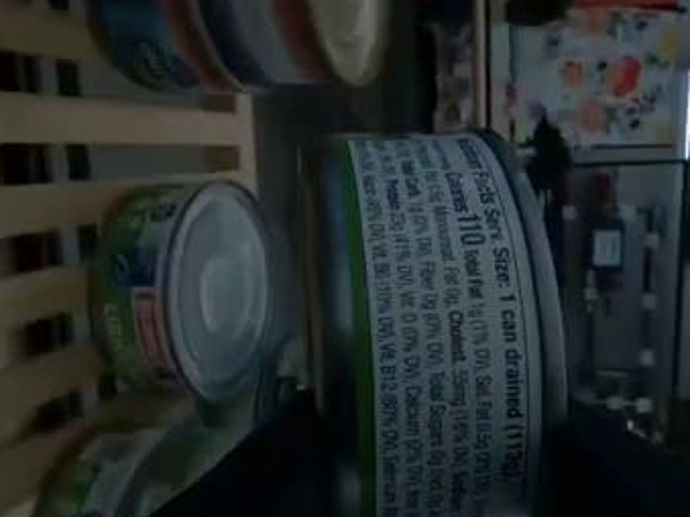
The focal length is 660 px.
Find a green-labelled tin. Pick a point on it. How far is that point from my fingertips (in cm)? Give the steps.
Where the fingertips would meet: at (431, 412), depth: about 10.9 cm
Green-labelled tin: at (180, 267), depth: about 22.0 cm
Forward = object depth - fingertip depth = 22.0 - 10.9 = 11.1 cm
Right of the fingertips: about -7.3 cm
Down from the fingertips: about -2.9 cm
Distance = sqrt(forward^2 + right^2 + down^2) = sqrt(11.1^2 + (-7.3)^2 + (-2.9)^2) = 13.6 cm
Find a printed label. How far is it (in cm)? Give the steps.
Pixel: (450, 395)
Opposite edges: (358, 362), (539, 353)
Size in pixels = sqrt((539 - 358)^2 + (362 - 353)^2) = 181 px
Actual size: about 2.4 cm
Depth = focal length * actual size / size in pixels = 660 * 2.4 / 181 = 8.8 cm
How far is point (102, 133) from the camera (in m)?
0.24
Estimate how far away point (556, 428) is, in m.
0.09
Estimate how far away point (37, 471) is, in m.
0.21
